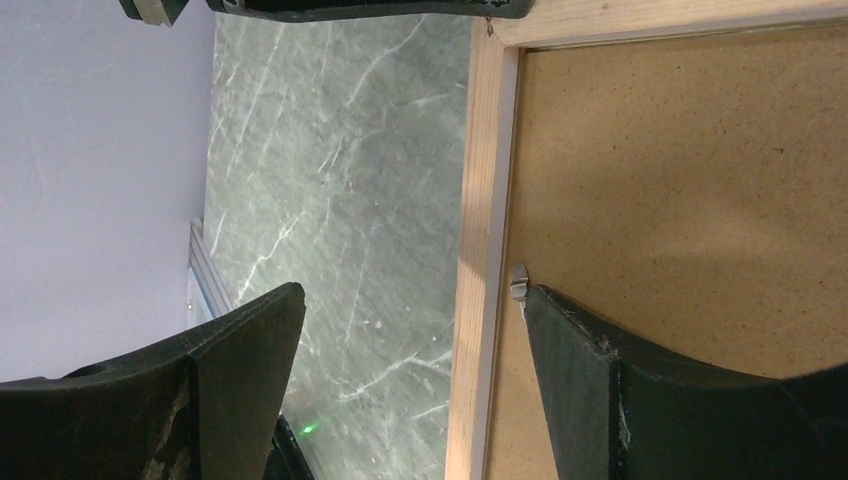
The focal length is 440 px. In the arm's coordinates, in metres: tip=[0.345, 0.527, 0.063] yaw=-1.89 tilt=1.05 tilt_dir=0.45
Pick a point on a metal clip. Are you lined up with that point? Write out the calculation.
Metal clip: pixel (519, 275)
Spot straight below the gripper: (468, 279)
Offset right in the image ≈ 0.017 m
Offset up in the image ≈ 0.003 m
Image right, in the arm's axes = (cos(yaw), sin(yaw)) = (cos(-1.89), sin(-1.89)) = (-0.314, -0.949)
Image up, in the arm's axes = (-sin(yaw), cos(yaw)) = (0.949, -0.314)
Move = offset right × image right + offset up × image up = 0.017 × (-0.314, -0.949) + 0.003 × (0.949, -0.314) = (-0.002, -0.017) m
Target = tip + move = (0.345, 0.527) + (-0.002, -0.017) = (0.343, 0.510) m
Length of the move = √((-0.002)² + (-0.017)²) = 0.017 m
Lined up (within 0.02 m)? 0.017 < 0.02, so yes
